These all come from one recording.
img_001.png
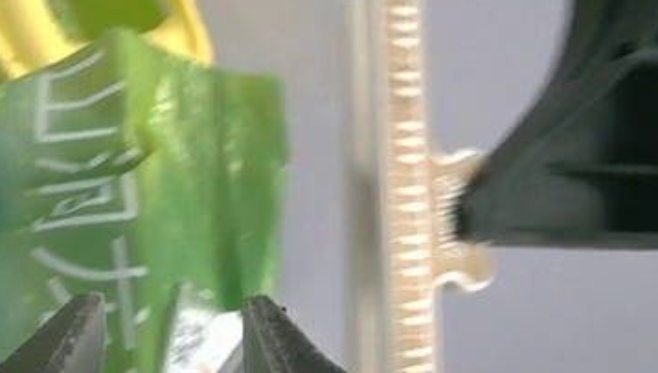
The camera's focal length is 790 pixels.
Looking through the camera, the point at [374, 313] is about twenty-four centimetres away.
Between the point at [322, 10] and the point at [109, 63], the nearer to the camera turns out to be the point at [109, 63].
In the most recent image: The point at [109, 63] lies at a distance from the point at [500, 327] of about fifty-seven centimetres.
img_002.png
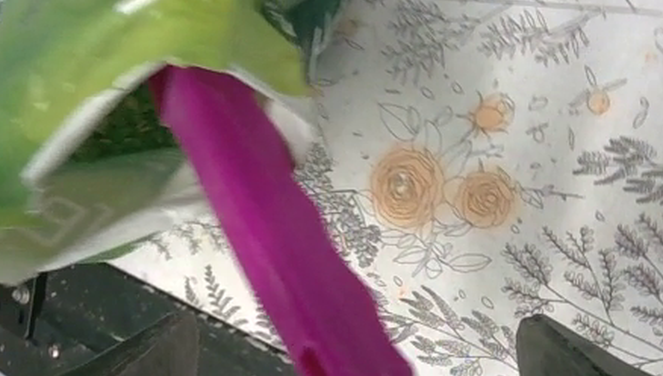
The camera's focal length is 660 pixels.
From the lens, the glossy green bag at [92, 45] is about twenty centimetres away.
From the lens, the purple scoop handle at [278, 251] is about seventeen centimetres away.
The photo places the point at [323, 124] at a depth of thirty-five centimetres.
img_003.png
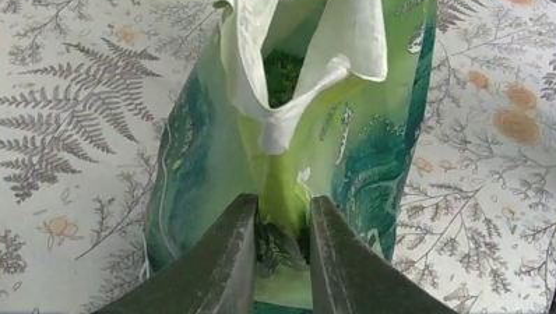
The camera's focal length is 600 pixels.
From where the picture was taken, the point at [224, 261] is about ten centimetres away.
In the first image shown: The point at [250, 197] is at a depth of thirty-seven centimetres.
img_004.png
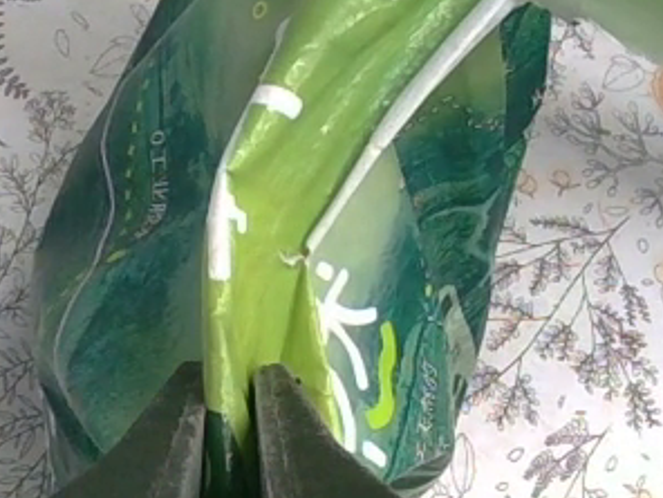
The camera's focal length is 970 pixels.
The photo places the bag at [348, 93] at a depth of fifteen centimetres.
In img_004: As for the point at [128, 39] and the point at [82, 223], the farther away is the point at [128, 39].
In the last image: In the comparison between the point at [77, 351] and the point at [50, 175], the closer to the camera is the point at [77, 351].
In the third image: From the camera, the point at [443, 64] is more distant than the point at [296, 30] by thirty-five centimetres.
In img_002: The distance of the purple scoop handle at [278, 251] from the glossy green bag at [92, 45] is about eight centimetres.
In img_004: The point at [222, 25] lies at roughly seventeen centimetres from the camera.
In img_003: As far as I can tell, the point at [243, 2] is fourteen centimetres from the camera.
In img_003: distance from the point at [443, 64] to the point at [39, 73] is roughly thirty-three centimetres
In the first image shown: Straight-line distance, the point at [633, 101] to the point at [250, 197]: seventeen centimetres.
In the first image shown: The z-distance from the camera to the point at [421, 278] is twenty-four centimetres.
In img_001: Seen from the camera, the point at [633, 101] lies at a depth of twenty-eight centimetres.
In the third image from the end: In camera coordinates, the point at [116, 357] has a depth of eleven centimetres.
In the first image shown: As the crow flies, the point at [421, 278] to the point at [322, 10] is fifty-five centimetres.
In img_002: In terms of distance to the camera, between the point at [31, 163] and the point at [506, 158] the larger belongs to the point at [506, 158].
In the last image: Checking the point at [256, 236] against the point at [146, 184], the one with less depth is the point at [256, 236].
